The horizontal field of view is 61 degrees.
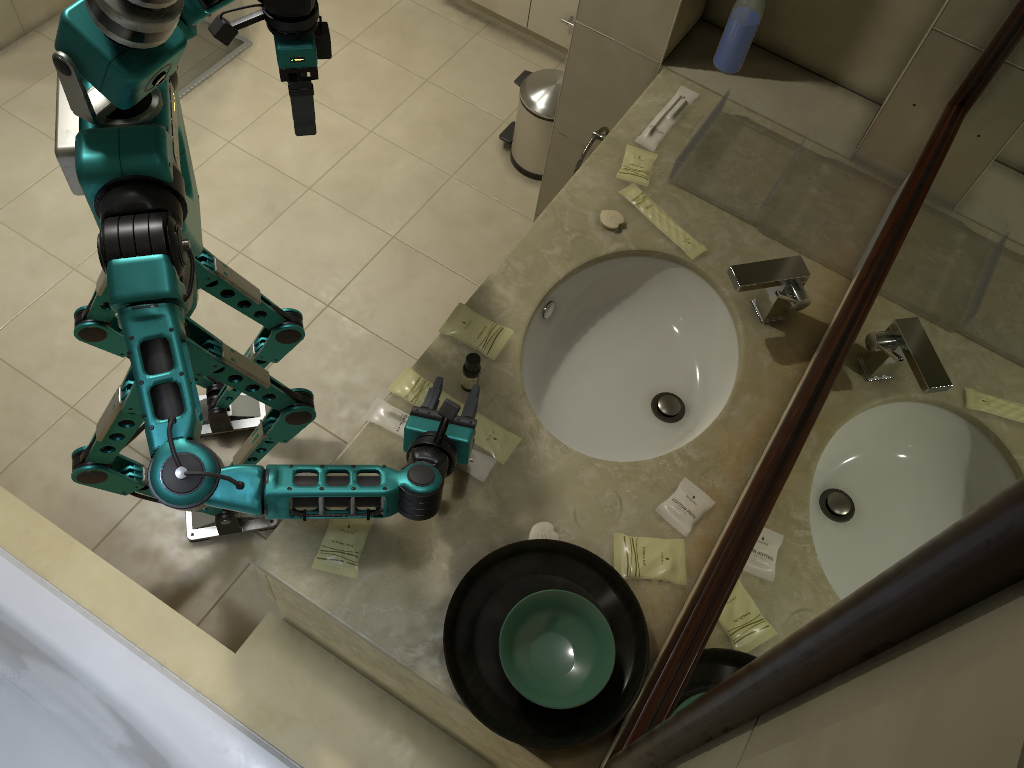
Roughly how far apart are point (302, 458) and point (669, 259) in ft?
3.557

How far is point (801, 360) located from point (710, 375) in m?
0.168

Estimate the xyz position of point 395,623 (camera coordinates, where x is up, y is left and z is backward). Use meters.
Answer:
(-0.338, 0.165, -1.231)

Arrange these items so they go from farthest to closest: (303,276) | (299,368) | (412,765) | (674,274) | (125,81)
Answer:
(303,276), (299,368), (674,274), (412,765), (125,81)

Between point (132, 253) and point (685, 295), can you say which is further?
point (685, 295)

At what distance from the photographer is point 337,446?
2.237 m

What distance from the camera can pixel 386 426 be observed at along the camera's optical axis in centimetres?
138.5

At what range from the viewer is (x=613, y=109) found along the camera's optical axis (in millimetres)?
2082

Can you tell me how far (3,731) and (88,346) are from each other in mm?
997

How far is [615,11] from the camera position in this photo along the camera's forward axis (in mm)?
1887

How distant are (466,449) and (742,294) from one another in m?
0.681

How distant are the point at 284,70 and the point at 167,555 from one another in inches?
52.53

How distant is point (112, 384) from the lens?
225.2 cm

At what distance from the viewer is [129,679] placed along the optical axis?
4.521 ft

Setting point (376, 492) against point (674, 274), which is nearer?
point (376, 492)

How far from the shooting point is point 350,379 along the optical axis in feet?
7.685

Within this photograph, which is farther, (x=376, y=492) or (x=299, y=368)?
(x=299, y=368)

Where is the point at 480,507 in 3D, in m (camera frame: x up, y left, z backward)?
(-0.189, 0.048, -1.336)

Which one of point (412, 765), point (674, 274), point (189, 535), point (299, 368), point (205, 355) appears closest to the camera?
point (412, 765)

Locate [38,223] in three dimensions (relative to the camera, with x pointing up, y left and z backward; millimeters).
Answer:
(458, 1350, -2483)

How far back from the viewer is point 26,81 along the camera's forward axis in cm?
275.7

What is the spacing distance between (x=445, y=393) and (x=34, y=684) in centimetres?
102.4

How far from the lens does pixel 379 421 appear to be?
54.63 inches
